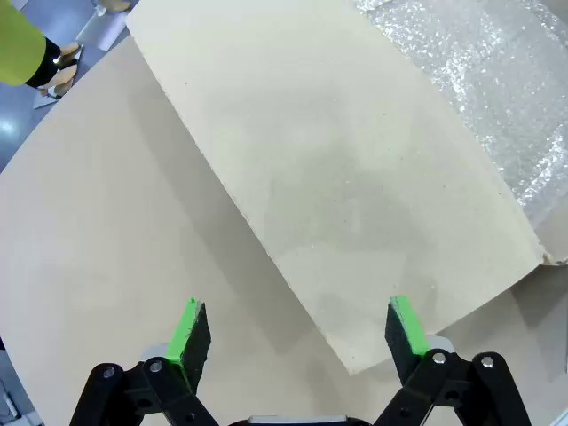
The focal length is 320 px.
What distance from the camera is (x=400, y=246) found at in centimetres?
16.0

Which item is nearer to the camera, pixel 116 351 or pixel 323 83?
pixel 323 83

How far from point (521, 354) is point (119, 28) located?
197.4 centimetres

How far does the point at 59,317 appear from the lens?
0.28 metres

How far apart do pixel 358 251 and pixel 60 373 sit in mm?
343

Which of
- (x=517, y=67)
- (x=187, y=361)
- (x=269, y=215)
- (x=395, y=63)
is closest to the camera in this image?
(x=187, y=361)

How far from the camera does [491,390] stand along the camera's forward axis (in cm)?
7.2

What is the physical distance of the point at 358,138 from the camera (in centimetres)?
16.4

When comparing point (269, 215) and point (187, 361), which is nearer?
point (187, 361)

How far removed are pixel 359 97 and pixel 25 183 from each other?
1.249ft

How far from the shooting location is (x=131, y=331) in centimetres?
26.0

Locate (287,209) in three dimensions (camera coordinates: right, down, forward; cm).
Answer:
(0.2, -0.5, 18.3)

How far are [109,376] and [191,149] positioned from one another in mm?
215

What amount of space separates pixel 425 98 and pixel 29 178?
1.335 feet

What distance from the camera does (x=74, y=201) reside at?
28.3 cm

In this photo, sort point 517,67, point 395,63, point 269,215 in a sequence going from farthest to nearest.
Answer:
point 517,67
point 269,215
point 395,63

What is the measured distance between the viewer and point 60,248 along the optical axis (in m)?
0.28

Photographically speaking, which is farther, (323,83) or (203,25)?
(203,25)

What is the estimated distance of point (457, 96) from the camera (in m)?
0.23

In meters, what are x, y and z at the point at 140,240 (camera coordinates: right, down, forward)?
(-0.127, 0.020, 0.267)

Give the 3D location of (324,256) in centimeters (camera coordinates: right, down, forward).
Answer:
(2.3, 2.1, 17.7)

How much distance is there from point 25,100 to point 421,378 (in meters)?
2.31

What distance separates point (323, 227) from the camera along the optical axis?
0.576 ft
